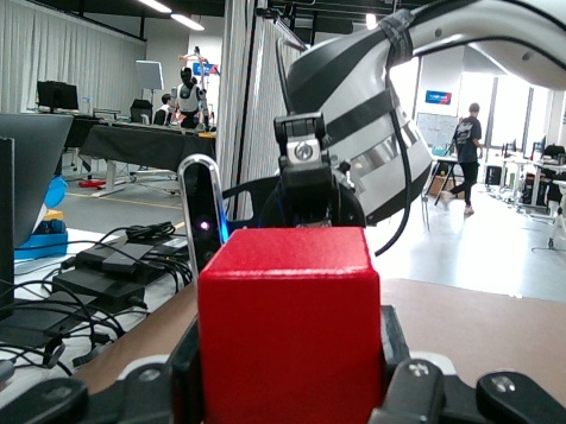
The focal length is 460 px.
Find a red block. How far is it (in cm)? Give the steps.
Pixel: (290, 331)
Opposite edges: (199, 334), (379, 330)
Size in the image = √((379 − 199)² + (334 − 330)²) = 180 px
Real size ≈ 4.8 cm
Distance from the camera = focal length × real size ÷ size in the image = 460 × 4.8 ÷ 180 = 12.3 cm
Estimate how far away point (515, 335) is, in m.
1.03
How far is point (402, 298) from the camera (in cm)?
118.0
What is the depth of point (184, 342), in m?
0.14
